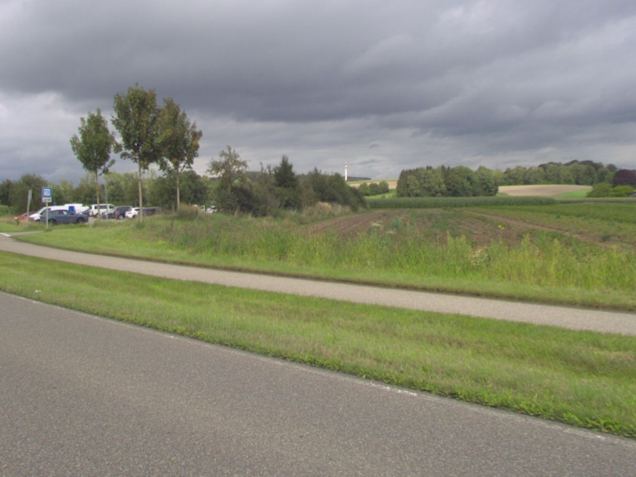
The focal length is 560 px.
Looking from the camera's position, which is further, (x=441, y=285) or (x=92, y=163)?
(x=92, y=163)

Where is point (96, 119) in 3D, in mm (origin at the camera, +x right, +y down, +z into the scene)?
(-13448, -7036, 32103)

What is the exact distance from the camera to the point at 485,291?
11331 mm

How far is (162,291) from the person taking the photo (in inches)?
445

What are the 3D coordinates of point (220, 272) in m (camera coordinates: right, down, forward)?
(-2.73, 0.92, 15.45)

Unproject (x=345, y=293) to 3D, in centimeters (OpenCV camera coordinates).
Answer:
(52, 104, 1128)

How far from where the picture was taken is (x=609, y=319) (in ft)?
29.0

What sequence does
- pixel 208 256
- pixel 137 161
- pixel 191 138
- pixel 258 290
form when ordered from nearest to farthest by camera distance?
1. pixel 258 290
2. pixel 208 256
3. pixel 137 161
4. pixel 191 138

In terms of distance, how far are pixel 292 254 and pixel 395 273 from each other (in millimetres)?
4041

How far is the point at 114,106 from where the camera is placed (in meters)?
26.3

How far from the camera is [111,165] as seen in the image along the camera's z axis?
33.7m

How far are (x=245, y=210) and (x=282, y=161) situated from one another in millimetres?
17156

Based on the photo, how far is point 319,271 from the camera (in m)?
14.3

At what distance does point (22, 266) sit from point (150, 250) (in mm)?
5413

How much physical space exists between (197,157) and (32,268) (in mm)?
19403

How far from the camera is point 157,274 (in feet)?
47.9

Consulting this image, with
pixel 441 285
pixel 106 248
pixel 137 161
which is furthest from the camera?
pixel 137 161

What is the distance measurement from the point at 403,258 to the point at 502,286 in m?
3.07

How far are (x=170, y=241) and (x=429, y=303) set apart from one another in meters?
16.2

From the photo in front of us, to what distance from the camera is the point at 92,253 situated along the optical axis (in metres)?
21.6

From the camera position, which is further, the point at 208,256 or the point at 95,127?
the point at 95,127

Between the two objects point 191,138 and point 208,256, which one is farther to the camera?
point 191,138

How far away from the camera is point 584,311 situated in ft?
31.7
